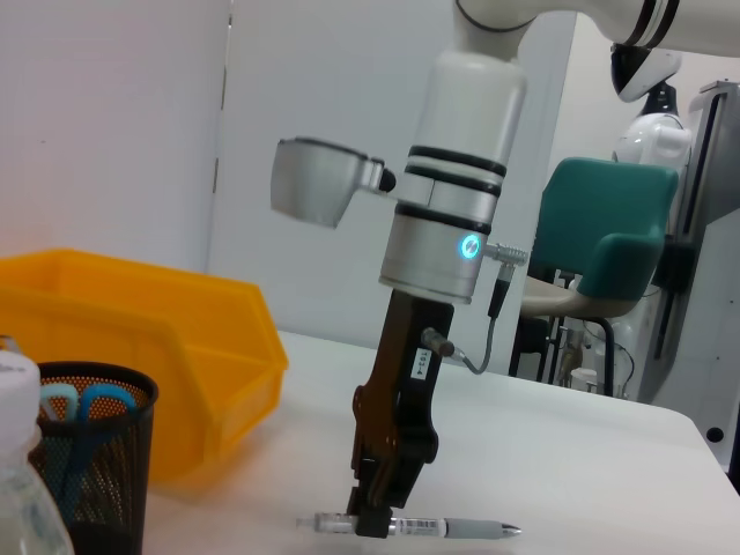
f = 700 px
[request] Straight-line distance, point x=340, y=474 to the pen seen at x=445, y=528? Round it.
[reply] about 12 cm
[request] Straight-line distance, point x=624, y=125 to point x=183, y=532? Round it.
[reply] about 226 cm
[request] Straight-line distance, point x=383, y=405 to point x=398, y=460? Round it.
[reply] about 3 cm
[request] Straight-line distance, point x=253, y=238 to point x=227, y=442? Round it.
[reply] about 46 cm
[request] Which is at a greater distance from the camera, point x=340, y=474 or point x=398, y=460?
[reply] point x=340, y=474
[request] What's the camera's distance to the pen seen at x=445, y=528? Round it.
[reply] about 44 cm
[request] Camera distance of point x=227, y=442? Round it.
[reply] about 48 cm
